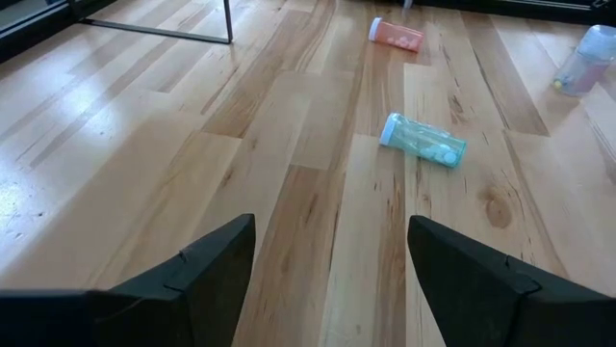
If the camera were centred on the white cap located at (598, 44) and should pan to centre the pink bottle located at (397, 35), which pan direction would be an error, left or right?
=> right
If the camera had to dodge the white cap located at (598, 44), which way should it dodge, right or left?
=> left
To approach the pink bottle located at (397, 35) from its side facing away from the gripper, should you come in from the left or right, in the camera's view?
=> right
